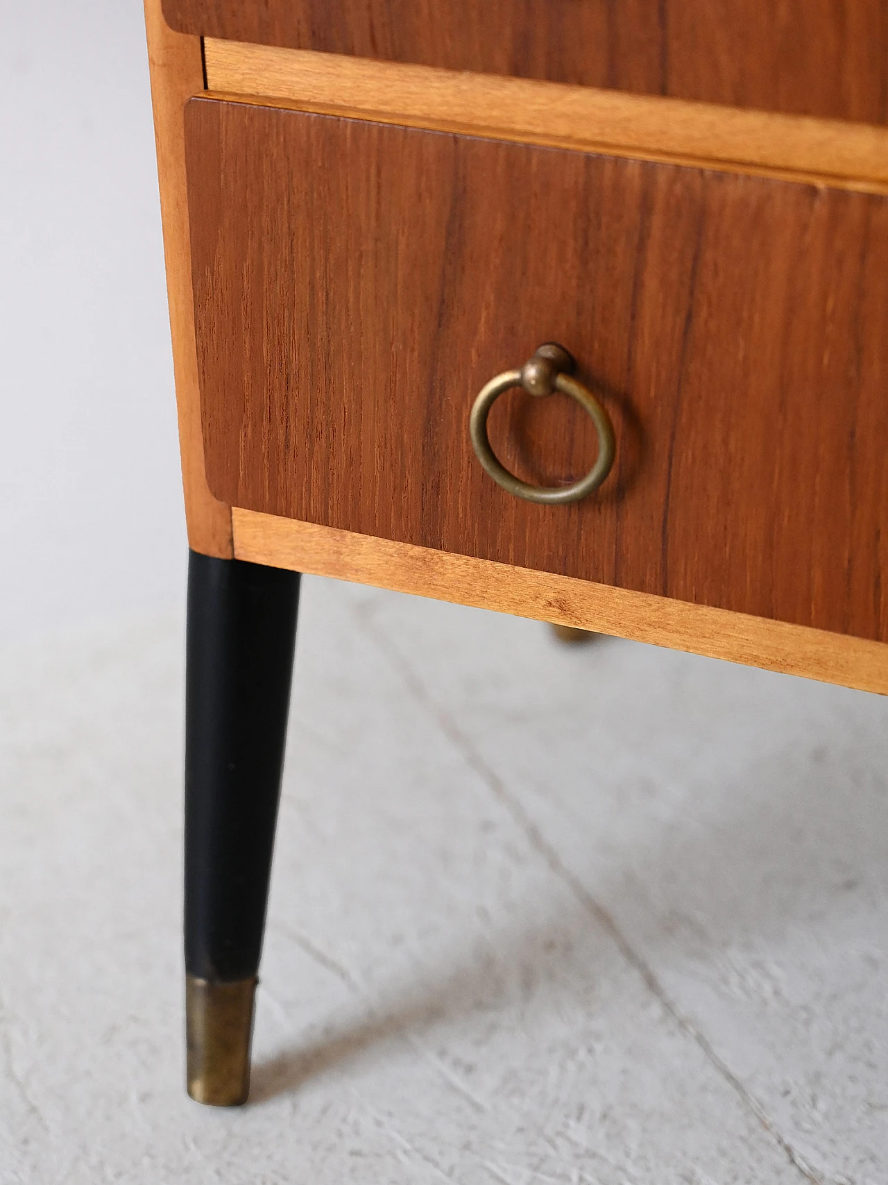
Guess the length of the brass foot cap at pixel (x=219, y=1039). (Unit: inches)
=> about 1.6 in
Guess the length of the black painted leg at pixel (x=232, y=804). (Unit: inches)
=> about 6.9 in
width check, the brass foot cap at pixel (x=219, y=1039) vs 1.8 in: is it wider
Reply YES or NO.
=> NO
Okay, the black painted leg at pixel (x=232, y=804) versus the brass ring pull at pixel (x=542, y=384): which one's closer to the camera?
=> the brass ring pull
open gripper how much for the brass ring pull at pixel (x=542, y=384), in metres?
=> about 0.039 m
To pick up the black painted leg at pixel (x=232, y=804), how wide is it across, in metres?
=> about 0.029 m
